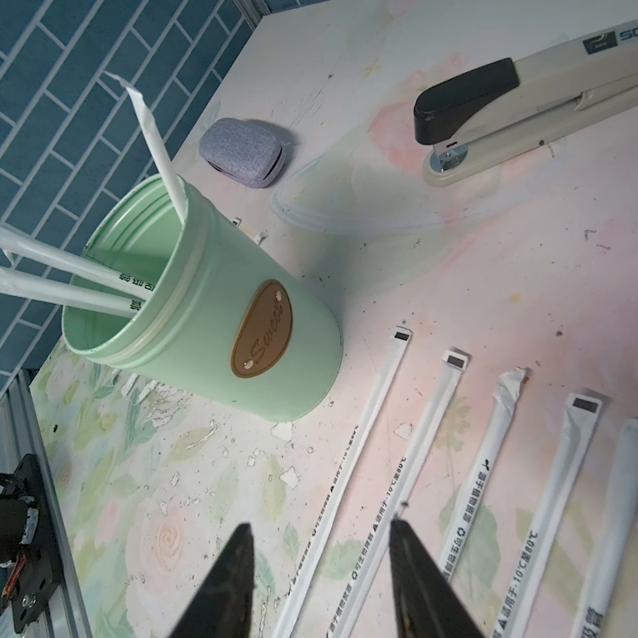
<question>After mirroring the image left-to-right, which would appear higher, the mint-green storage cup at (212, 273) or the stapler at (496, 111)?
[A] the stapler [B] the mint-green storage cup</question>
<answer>[A]</answer>
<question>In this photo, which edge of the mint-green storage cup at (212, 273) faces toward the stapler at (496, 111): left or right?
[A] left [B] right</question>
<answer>[B]</answer>
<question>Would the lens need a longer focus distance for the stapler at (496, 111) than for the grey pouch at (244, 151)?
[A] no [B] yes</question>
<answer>[A]</answer>
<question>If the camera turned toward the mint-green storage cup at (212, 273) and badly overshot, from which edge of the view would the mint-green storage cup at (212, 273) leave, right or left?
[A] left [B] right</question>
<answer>[B]</answer>
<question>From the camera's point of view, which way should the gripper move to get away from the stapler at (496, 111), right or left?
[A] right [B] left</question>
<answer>[B]</answer>
